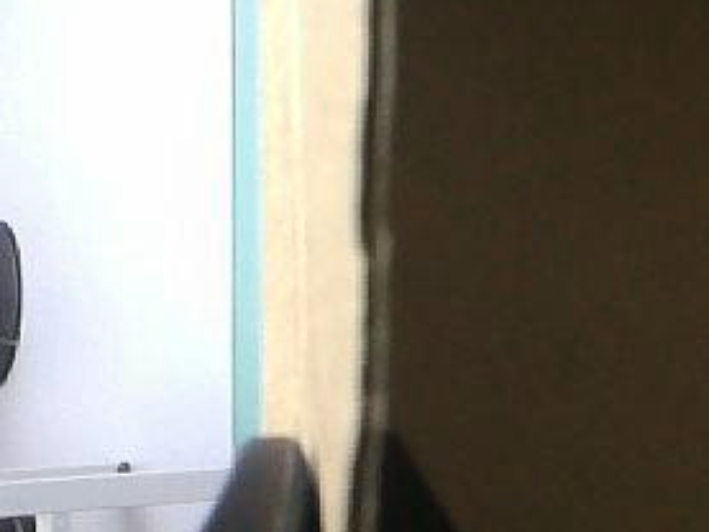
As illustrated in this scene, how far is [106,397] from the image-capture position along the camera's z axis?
2451 millimetres

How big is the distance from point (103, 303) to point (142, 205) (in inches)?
9.55

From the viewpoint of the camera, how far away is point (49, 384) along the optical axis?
2681 millimetres

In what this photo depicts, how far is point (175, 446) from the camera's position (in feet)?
7.237

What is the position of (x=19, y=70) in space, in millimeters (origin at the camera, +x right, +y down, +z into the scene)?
(-787, -460, 2931)

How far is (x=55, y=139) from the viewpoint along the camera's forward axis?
2.733m

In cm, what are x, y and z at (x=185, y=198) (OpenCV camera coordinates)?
(-30.0, -12.1, 223.2)

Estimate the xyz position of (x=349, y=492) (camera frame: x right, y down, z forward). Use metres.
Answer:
(0.000, 0.018, 0.104)

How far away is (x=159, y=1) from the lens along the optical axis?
7.720ft

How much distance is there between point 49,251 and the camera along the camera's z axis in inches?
107.19

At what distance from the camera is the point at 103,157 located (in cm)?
252.7

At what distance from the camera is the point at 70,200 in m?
2.648

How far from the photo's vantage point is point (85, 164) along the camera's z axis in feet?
8.518
